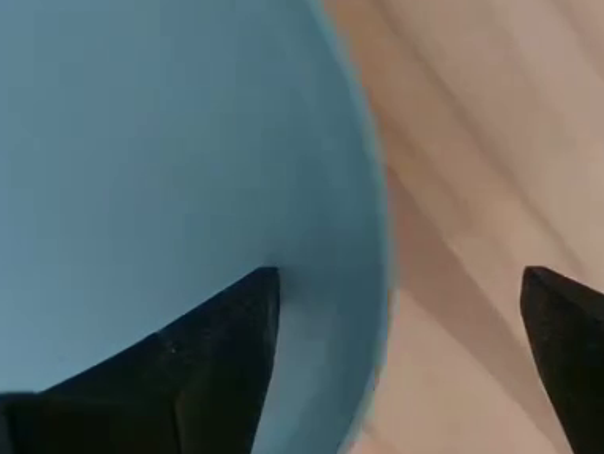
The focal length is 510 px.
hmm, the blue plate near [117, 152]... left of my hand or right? Left for the blue plate near [117, 152].
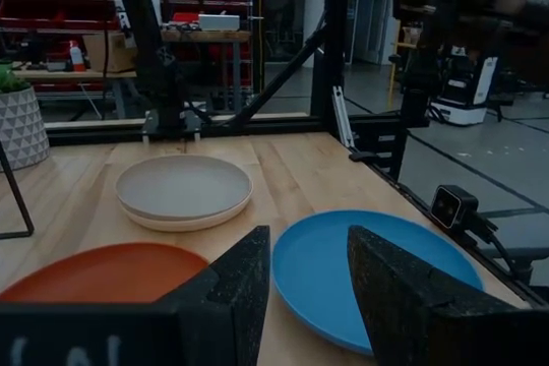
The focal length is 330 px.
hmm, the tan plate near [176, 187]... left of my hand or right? Left for the tan plate near [176, 187].
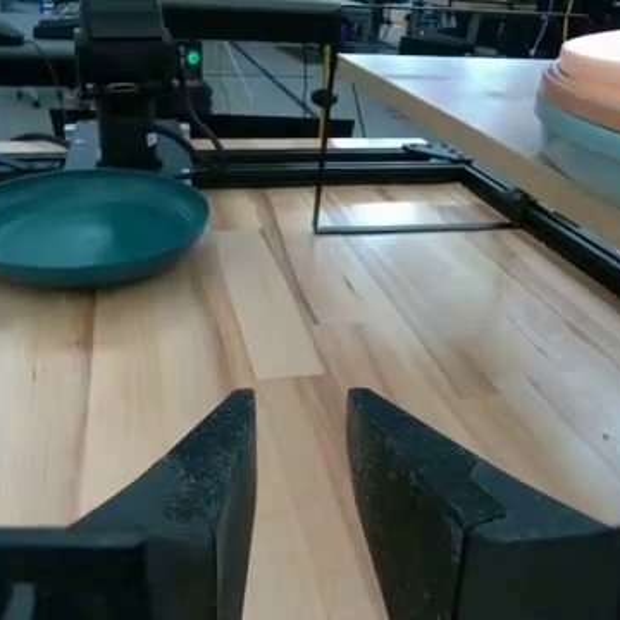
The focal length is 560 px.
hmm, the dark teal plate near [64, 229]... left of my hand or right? Left for the dark teal plate near [64, 229].
